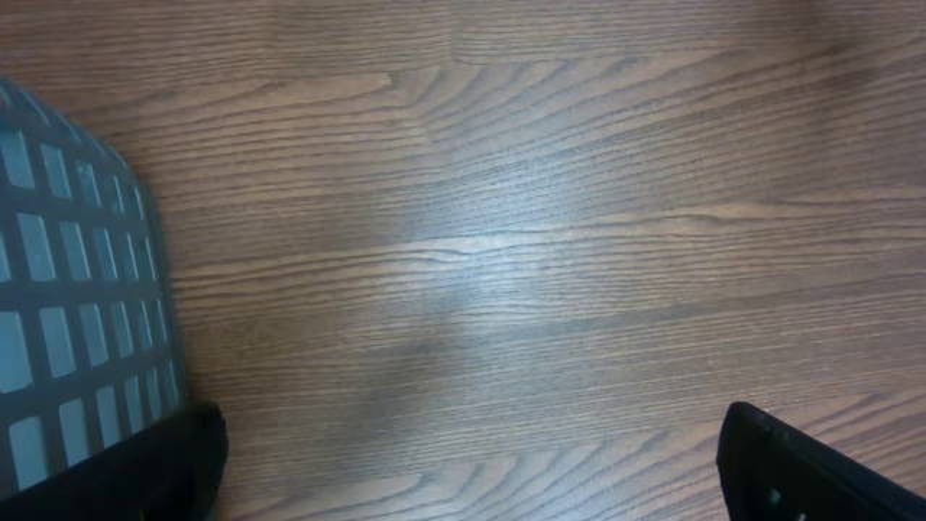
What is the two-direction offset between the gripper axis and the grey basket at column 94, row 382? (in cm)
Left by 15.5 centimetres; down by 6.0 centimetres.

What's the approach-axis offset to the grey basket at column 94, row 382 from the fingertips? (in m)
0.082 metres.

